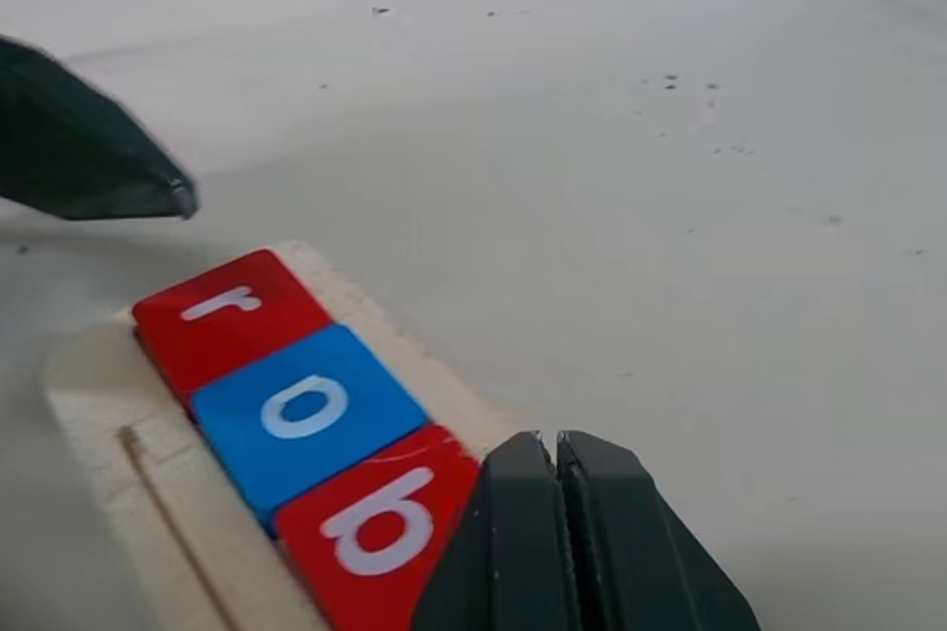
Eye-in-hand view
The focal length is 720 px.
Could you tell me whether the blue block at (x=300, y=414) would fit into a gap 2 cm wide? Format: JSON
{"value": false}
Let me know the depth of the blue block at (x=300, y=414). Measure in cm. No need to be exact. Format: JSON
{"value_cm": 11}
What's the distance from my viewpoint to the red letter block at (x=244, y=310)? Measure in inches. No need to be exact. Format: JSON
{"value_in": 5}
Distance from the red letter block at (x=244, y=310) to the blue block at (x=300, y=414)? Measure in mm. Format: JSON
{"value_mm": 30}
